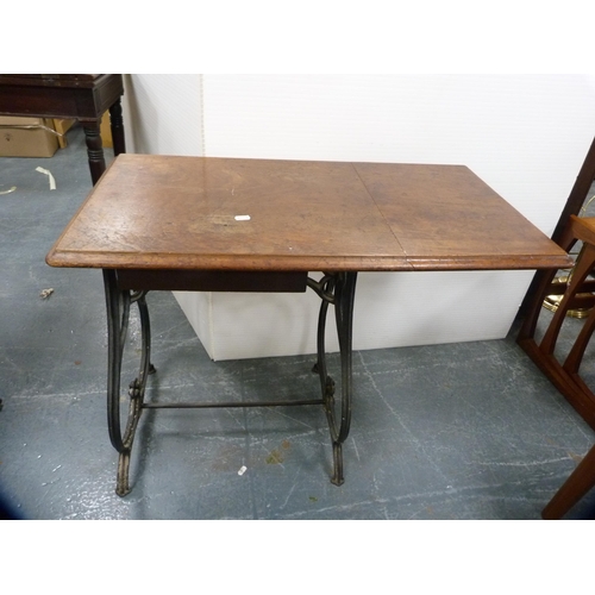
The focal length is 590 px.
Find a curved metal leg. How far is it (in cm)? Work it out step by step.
Position in the image: (113, 370)
Edges: (111, 270), (125, 494)
Span in pixels = sqrt((125 - 111)**2 + (494 - 270)**2) = 224 px
Physical span ~ 43.7 cm
Depth = focal length * physical span / span in pixels = 590 * 43.7 / 224 = 115.1 cm
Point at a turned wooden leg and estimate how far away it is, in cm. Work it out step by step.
Position in the image: (94, 150)
Edges: (91, 121), (96, 182)
Span in pixels = sqrt((96 - 91)**2 + (182 - 121)**2) = 61 px
Physical span ~ 19.6 cm
Depth = focal length * physical span / span in pixels = 590 * 19.6 / 61 = 189.6 cm
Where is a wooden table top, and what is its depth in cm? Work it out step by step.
Position in the image: (296, 218)
Edges: (79, 214), (564, 254)
Span in pixels = sqrt((564 - 79)**2 + (254 - 214)**2) = 487 px
Physical span ~ 87.8 cm
Depth = focal length * physical span / span in pixels = 590 * 87.8 / 487 = 106.4 cm
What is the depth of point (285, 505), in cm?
132.4
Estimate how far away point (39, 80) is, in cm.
169.9
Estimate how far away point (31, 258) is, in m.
2.129
